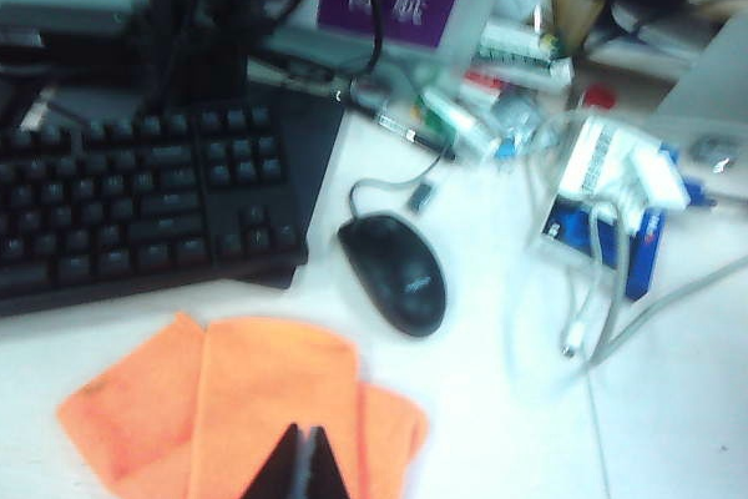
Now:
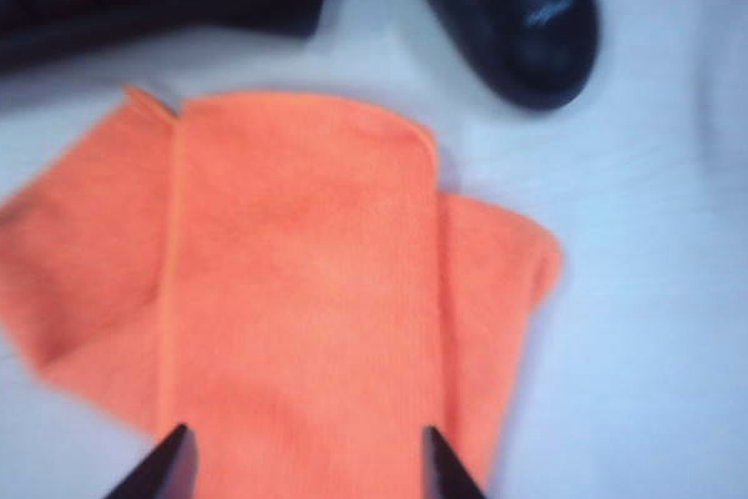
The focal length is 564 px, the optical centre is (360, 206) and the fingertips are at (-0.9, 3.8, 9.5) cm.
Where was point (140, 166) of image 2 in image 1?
[180, 360]
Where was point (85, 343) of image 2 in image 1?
[139, 469]
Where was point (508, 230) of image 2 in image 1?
[397, 405]
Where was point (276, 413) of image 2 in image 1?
out of view
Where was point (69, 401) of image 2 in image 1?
out of view
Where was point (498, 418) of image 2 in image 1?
out of view
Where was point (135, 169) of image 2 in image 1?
[177, 362]
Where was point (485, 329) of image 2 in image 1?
[384, 466]
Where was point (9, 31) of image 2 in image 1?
[119, 278]
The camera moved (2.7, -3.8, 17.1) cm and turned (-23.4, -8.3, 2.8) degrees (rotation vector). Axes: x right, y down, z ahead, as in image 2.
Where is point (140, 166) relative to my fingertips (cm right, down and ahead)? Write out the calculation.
Same point in image 1: (180, 360)
Lens distortion: small
With the camera's turn undone = (180, 360) rotated by (23.4, 8.3, -2.8) degrees = (273, 130)
Parallax in x = 273 - 140 = 133 px
Pixels from centre = 273 - 360 = -87 px
Depth = (focal length · move right - pixels from centre · move ahead) / parallax = (564 · 2.7 - (-87) · 17.1) / 133 = (1522.8 - (-1487.7)) / 133 = 3010.5 / 133 = 22.6 cm
Right of the camera = (x - centre x) · depth / focal length = (140 - 360) · 22.6 / 564 = -8.8 cm
Down from the camera = (y - centre y) · depth / focal length = (166 - 206) · 22.6 / 564 = -1.6 cm
From the fingertips = (right, down, depth) - fingertips = (-8.8, -1.6, 22.6) - (-0.9, 3.8, 9.5) = (-7.9, -5.4, 13.1) cm
Between the fingers? no
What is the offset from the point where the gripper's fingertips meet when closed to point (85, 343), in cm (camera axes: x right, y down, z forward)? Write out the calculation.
Same point in image 1: (139, 469)
Lens distortion: small
With the camera's turn undone = (139, 469) rotated by (23.4, 8.3, -2.8) degrees = (251, 223)
Parallax in x = 251 - 85 = 166 px
Pixels from centre = 251 - 360 = -109 px
Depth = (focal length · move right - pixels from centre · move ahead) / parallax = (564 · 2.7 - (-109) · 17.1) / 166 = (1522.8 - (-1863.9)) / 166 = 3386.7 / 166 = 20.4 cm
Right of the camera = (x - centre x) · depth / focal length = (85 - 360) · 20.4 / 564 = -9.9 cm
Down from the camera = (y - centre y) · depth / focal length = (343 - 206) · 20.4 / 564 = 5.0 cm
From the fingertips = (right, down, depth) - fingertips = (-9.9, 5.0, 20.4) - (-0.9, 3.8, 9.5) = (-9.0, 1.2, 10.9) cm
Between the fingers? no
